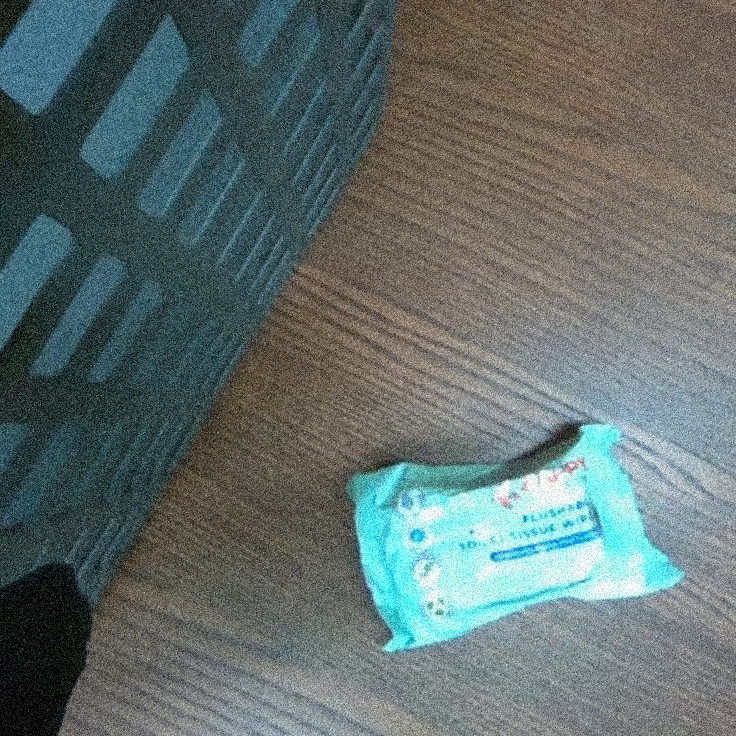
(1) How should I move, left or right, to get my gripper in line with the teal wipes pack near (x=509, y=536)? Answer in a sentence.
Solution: The answer is right.
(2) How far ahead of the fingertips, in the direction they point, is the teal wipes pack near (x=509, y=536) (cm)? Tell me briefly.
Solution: Still 14.5 cm.
